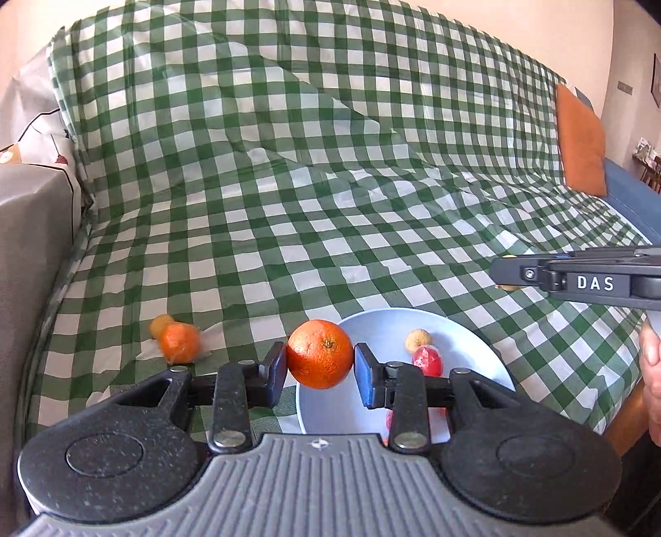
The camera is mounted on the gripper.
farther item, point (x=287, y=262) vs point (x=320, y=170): Point (x=320, y=170)
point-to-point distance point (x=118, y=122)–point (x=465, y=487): 60.5 centimeters
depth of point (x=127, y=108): 39.7 centimeters
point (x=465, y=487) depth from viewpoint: 4.3 centimeters
